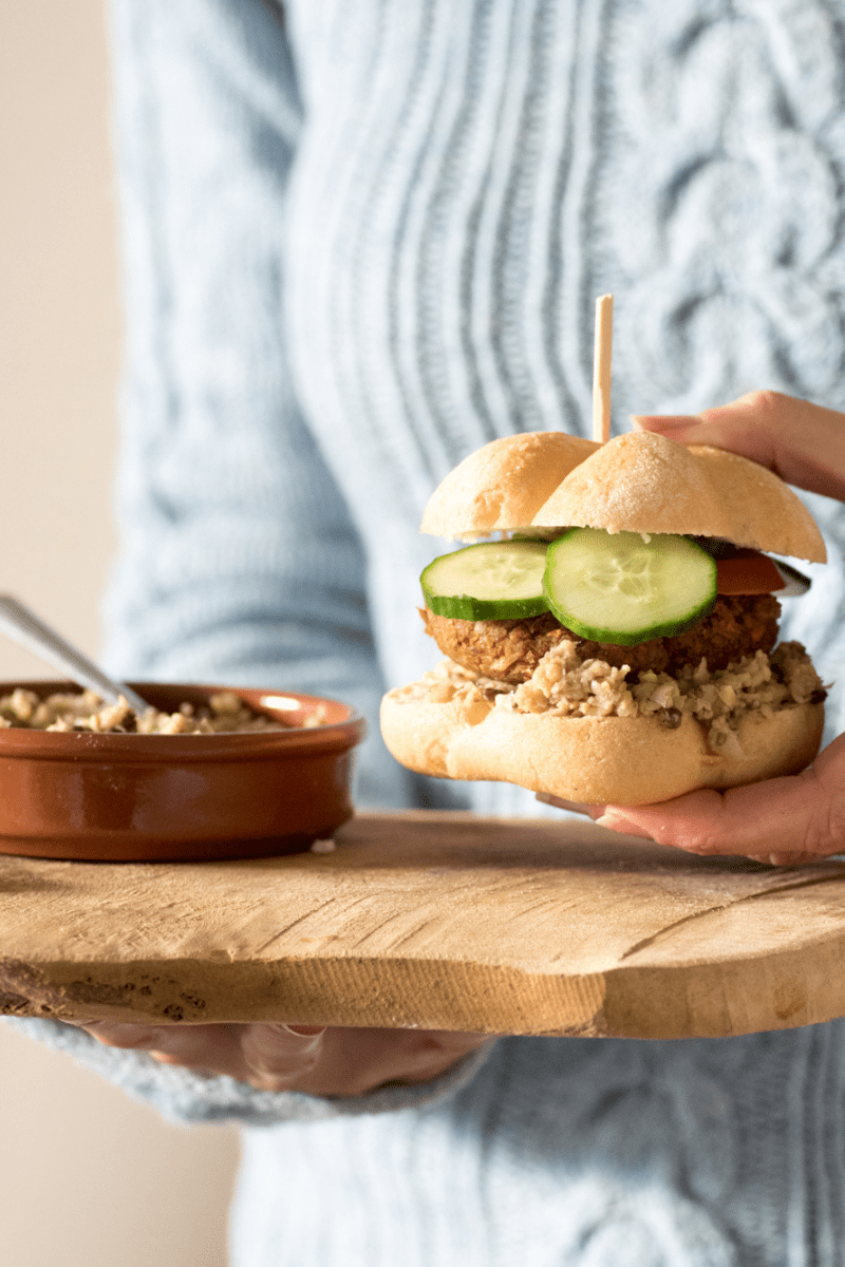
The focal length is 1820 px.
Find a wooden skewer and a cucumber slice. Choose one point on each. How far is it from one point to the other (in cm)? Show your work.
Wooden skewer: at (602, 369), depth ≈ 44.9 cm
Cucumber slice: at (627, 584), depth ≈ 42.2 cm
Difference across the image ≈ 5.4 cm
Depth difference = 44.9 − 42.2 = 2.7 cm
Distance = √(difference across the image² + depth difference²) = √(5.4² + 2.7²) = 6.0 cm
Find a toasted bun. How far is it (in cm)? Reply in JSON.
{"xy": [590, 748], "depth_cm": 42.4}
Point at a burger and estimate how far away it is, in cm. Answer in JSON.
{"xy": [609, 621], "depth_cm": 41.3}
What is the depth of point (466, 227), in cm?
59.0
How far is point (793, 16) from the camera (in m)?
0.528
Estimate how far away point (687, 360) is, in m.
0.563
